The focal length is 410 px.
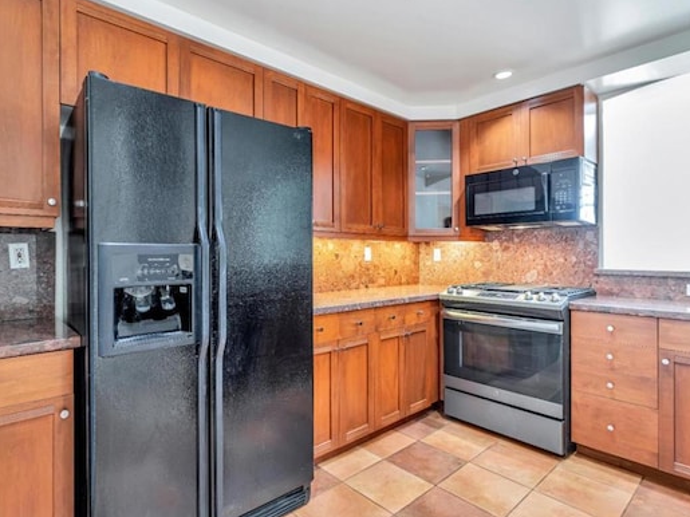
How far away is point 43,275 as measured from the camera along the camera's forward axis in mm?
1843

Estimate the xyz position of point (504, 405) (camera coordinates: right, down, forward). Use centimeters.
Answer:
(104, 97, 277)

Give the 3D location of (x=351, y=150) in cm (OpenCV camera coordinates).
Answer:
(4, -79, 299)

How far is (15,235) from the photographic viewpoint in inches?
70.4

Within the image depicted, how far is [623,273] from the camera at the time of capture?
2.89 metres

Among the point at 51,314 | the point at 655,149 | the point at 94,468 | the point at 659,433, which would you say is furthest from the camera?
the point at 655,149

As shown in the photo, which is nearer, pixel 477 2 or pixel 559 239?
pixel 477 2

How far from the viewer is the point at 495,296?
283 centimetres

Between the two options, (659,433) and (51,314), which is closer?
(51,314)

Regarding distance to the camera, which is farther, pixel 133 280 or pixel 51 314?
pixel 51 314

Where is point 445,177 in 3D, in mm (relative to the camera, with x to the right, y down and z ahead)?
(829, -678, 3471)

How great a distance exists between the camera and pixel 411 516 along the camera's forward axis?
197 cm

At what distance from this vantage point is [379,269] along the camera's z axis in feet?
11.8

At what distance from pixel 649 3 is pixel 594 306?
5.19ft

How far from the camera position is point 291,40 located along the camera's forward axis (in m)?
2.37

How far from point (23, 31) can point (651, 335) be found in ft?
10.9

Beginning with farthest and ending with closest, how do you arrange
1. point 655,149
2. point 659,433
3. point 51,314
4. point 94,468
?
1. point 655,149
2. point 659,433
3. point 51,314
4. point 94,468

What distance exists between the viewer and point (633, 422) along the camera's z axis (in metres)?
2.36

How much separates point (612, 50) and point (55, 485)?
360cm

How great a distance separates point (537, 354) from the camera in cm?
264

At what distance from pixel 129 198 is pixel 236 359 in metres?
0.78

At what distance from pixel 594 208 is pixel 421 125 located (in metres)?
1.43

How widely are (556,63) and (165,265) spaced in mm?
2762
